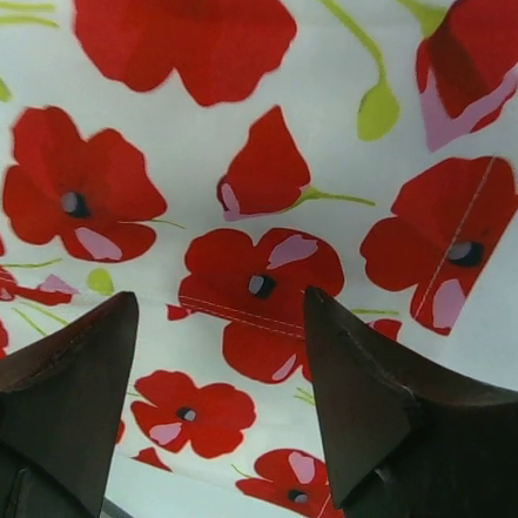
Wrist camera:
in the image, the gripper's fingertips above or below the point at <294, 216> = below
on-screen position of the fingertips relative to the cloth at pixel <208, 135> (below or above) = below
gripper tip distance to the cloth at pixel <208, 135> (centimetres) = 5
